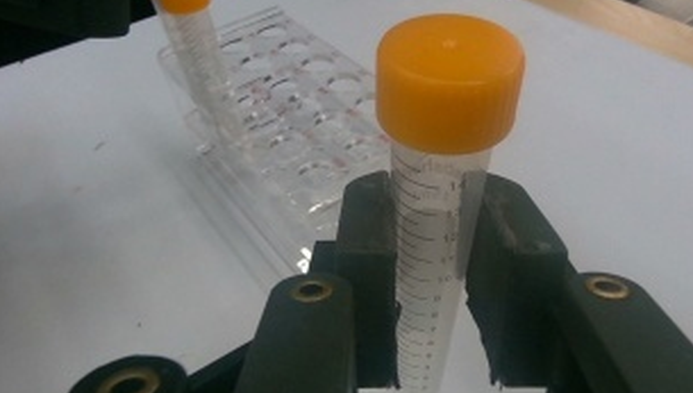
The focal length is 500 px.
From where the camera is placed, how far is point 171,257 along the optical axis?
276 millimetres

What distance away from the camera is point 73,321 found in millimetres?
253

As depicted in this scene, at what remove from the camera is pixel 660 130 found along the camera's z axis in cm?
30.7

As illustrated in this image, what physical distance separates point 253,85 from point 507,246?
21.0 centimetres

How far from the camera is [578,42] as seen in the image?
0.387 metres

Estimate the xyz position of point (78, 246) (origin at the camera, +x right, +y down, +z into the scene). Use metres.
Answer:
(-0.148, 0.028, 0.288)

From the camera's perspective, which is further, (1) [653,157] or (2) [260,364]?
(1) [653,157]

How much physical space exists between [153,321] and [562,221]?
220 mm

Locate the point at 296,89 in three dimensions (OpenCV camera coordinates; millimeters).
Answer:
(-24, -53, 253)

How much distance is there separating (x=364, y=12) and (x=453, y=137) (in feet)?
1.380

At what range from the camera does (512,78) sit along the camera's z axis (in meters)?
0.056

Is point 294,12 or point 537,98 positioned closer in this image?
point 537,98

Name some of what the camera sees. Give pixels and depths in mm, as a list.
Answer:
- tube (437,210): 71 mm

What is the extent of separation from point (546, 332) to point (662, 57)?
37.8 centimetres

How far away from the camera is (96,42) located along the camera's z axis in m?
0.448

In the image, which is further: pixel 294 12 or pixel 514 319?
pixel 294 12

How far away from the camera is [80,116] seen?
0.375 m

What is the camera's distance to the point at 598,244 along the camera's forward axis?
0.822ft
